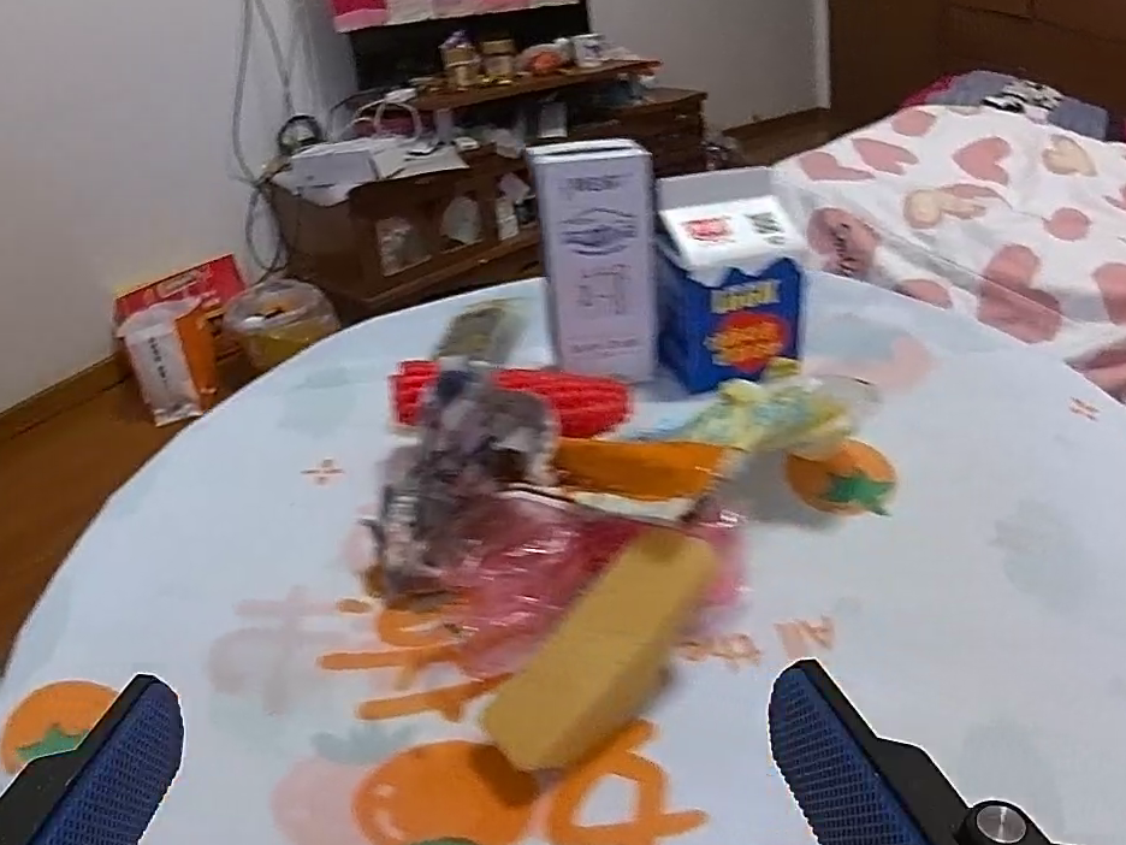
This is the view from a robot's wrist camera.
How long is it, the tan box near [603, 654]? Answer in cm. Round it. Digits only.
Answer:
9
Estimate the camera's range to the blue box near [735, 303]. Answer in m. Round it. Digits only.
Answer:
0.36
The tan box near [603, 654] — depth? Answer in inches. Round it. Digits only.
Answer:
9
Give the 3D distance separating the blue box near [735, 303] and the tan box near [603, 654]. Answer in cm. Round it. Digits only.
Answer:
22
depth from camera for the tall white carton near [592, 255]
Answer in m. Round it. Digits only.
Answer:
0.36
